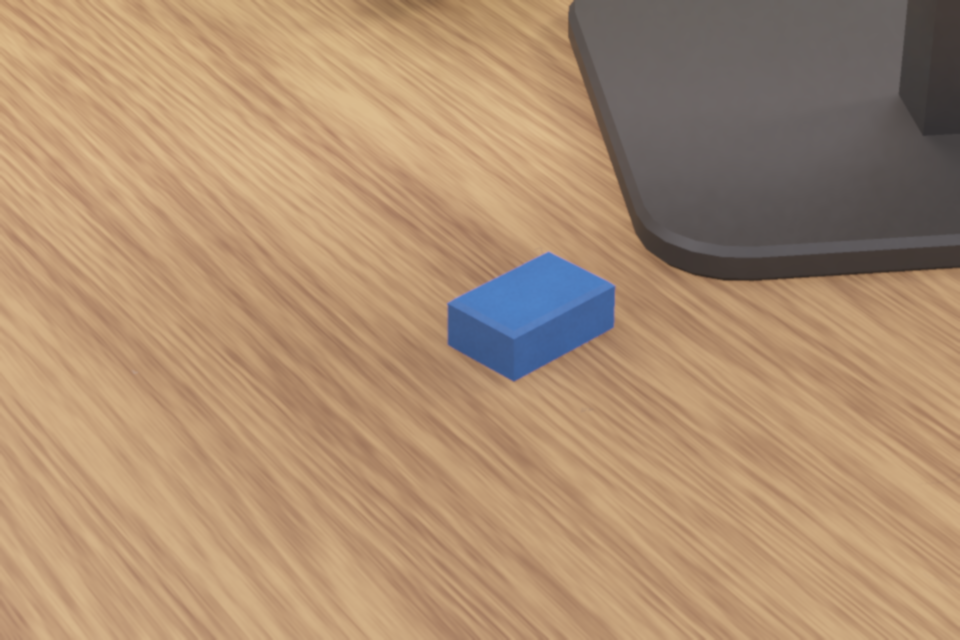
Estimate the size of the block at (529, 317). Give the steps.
True size ~ 3.8 cm
Edges: (460, 352), (604, 280)
Size in pixels = sqrt((604 - 460)**2 + (352 - 280)**2) = 161 px
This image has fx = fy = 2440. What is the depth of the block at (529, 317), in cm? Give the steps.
Distance = focal length * true size / size in pixels = 2440 * 3.8 / 161 = 57.6 cm
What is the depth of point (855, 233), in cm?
60.8
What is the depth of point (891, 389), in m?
0.57
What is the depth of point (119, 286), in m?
0.61
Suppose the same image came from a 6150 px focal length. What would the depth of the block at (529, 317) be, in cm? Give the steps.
Distance = focal length * true size / size in pixels = 6150 * 3.8 / 161 = 145.2 cm
